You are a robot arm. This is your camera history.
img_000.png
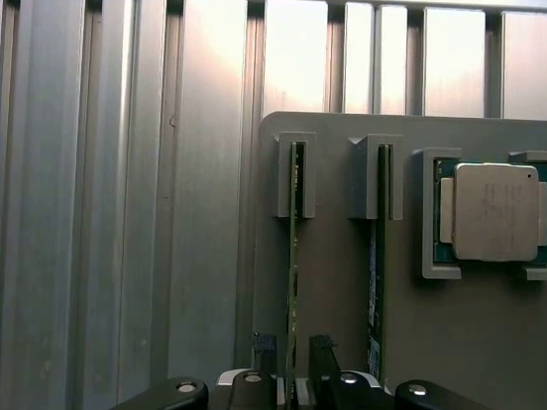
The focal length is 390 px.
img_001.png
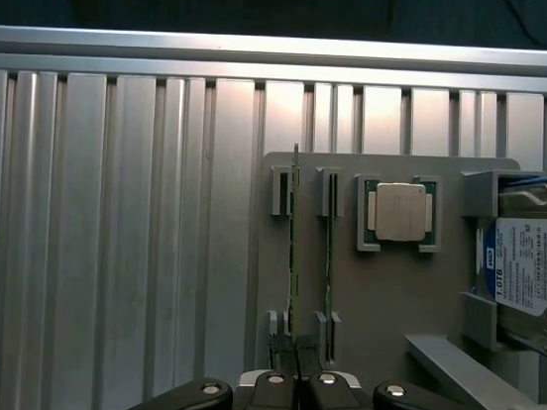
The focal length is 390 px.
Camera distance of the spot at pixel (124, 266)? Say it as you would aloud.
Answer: Thirty-one centimetres
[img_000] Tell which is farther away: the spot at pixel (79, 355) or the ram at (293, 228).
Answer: The spot at pixel (79, 355)
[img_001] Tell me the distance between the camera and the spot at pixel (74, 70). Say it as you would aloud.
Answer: Thirty-one centimetres
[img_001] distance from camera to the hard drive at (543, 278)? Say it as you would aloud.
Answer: Twenty-three centimetres
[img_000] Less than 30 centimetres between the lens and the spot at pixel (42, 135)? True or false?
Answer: True
